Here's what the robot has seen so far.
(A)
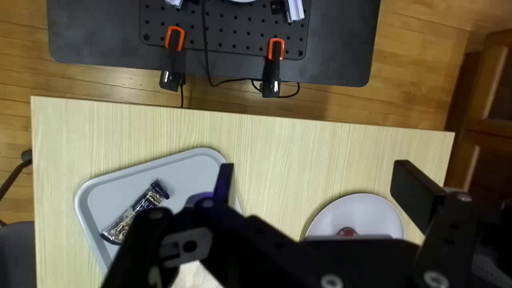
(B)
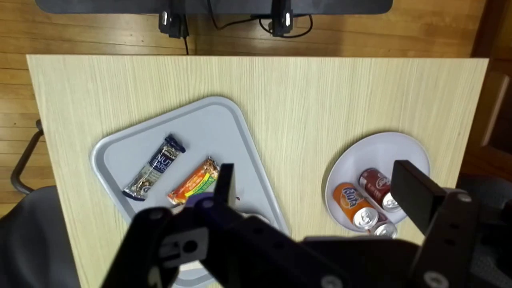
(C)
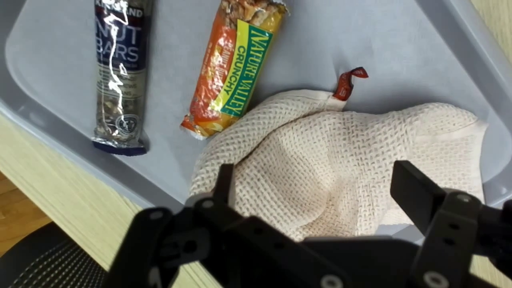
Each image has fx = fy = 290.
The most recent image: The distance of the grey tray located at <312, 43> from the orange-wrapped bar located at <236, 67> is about 6.0 cm.
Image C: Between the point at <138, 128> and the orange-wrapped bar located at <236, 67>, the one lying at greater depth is the point at <138, 128>.
